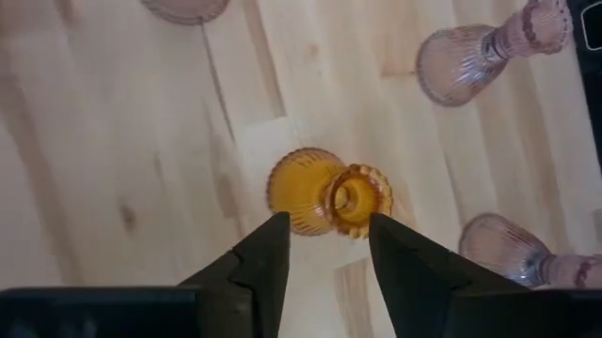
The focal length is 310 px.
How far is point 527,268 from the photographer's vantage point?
9.59 inches

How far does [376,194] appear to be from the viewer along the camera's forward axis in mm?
160

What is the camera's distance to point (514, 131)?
11.57 inches

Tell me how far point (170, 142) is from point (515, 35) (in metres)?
0.243

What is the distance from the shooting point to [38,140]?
0.194 metres

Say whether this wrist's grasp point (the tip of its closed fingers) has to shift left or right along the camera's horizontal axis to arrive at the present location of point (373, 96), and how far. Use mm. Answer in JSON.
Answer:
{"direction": "right", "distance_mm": 49}

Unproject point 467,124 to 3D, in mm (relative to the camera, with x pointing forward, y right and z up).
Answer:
(280, 152, 44)

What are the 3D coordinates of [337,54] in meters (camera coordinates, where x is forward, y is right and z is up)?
(0.247, 0.027, 0.095)

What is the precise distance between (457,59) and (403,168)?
0.098m

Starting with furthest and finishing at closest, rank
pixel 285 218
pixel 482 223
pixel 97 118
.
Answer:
pixel 482 223, pixel 97 118, pixel 285 218

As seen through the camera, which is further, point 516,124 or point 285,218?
point 516,124

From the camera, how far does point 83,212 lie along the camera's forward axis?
200 mm

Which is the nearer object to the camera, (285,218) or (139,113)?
(285,218)

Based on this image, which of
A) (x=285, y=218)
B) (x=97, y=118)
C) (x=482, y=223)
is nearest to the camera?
(x=285, y=218)

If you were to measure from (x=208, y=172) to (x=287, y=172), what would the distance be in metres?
0.057

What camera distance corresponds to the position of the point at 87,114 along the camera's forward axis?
202 mm

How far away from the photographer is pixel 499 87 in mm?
290

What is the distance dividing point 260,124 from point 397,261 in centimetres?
17.1

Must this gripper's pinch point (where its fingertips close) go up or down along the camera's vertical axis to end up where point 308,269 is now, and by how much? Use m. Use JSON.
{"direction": "down", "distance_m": 0.058}

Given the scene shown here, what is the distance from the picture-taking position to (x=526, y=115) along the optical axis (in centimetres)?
29.8

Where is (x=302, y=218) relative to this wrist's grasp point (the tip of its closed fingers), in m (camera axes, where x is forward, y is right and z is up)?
(0.104, -0.011, -0.013)

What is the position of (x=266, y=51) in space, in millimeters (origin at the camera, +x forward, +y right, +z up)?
(233, -28, 93)

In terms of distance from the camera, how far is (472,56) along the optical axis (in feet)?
0.771

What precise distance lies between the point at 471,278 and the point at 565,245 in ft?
1.141

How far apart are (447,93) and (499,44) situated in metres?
0.058

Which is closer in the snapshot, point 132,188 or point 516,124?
point 132,188

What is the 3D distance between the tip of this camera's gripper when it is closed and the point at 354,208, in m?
0.051
